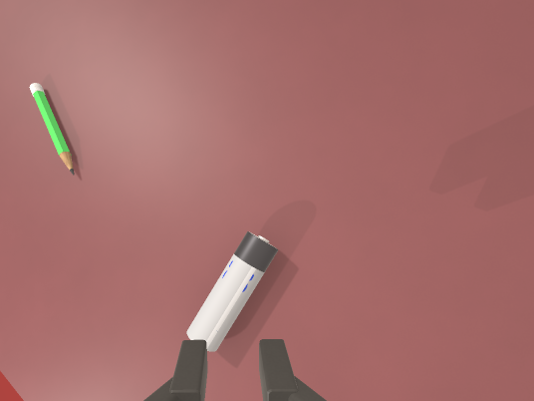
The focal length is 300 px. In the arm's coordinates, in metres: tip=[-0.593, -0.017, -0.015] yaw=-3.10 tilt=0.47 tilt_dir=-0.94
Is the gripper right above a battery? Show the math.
Battery: at (232, 290)
Spot straight below the gripper: (264, 325)
Offset right in the image ≈ -0.013 m
Offset up in the image ≈ 0.022 m
Image right, in the arm's axes = (cos(yaw), sin(yaw)) = (cos(-3.10), sin(-3.10)) = (-0.999, -0.042)
Image up, in the arm's axes = (-sin(yaw), cos(yaw)) = (0.042, -0.999)
Move = offset right · image right + offset up · image up = -0.013 · (-0.999, -0.042) + 0.022 · (0.042, -0.999) = (0.014, -0.021) m
Goal = tip + move = (-0.593, -0.017) + (0.014, -0.021) = (-0.579, -0.038) m
Distance to move = √(0.014² + (-0.021)²) = 0.025 m
Lined up (within 0.02 m)? 0.025 ≥ 0.02, so no
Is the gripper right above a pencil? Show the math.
Pencil: at (52, 125)
Spot straight below the gripper: (264, 325)
Offset right in the image ≈ -0.159 m
Offset up in the image ≈ 0.148 m
Image right, in the arm's axes = (cos(yaw), sin(yaw)) = (cos(-3.10), sin(-3.10)) = (-0.999, -0.042)
Image up, in the arm's axes = (-sin(yaw), cos(yaw)) = (0.042, -0.999)
Move = offset right · image right + offset up · image up = -0.159 · (-0.999, -0.042) + 0.148 · (0.042, -0.999) = (0.165, -0.141) m
Goal = tip + move = (-0.593, -0.017) + (0.165, -0.141) = (-0.428, -0.158) m
Distance to move = √(0.165² + (-0.141)²) = 0.217 m
Lined up (within 0.02 m)? 0.217 ≥ 0.02, so no
